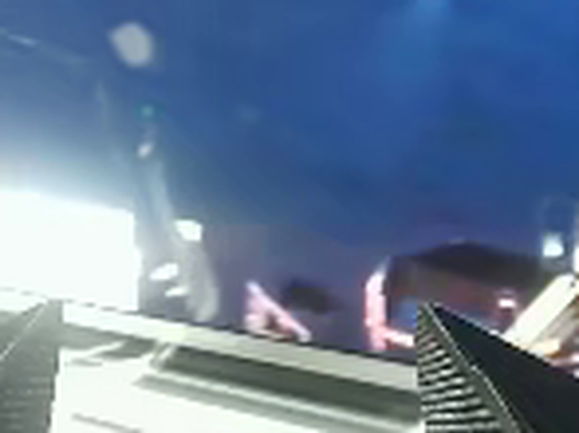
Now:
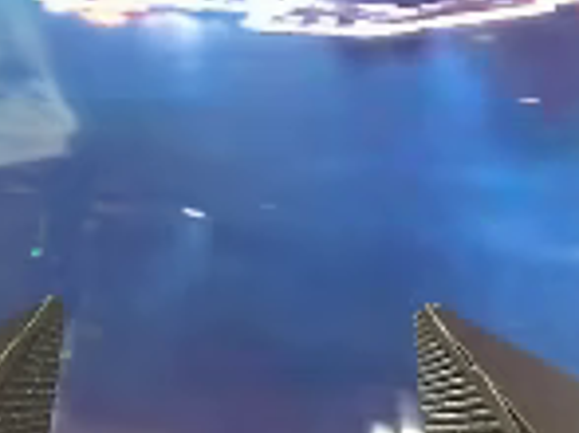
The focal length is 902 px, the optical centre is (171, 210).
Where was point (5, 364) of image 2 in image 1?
on the gripper
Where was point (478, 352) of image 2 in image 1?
on the gripper
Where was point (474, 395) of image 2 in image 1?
on the gripper
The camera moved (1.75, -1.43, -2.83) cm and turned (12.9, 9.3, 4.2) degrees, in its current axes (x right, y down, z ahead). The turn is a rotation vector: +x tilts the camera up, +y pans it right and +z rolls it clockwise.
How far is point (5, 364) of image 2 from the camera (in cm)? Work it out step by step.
Match in image 1: it moves with the camera, so can't triangulate
Depth ≈ 14.9 cm
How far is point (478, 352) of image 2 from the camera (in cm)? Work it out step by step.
Match in image 1: it moves with the camera, so can't triangulate
Depth ≈ 15.2 cm
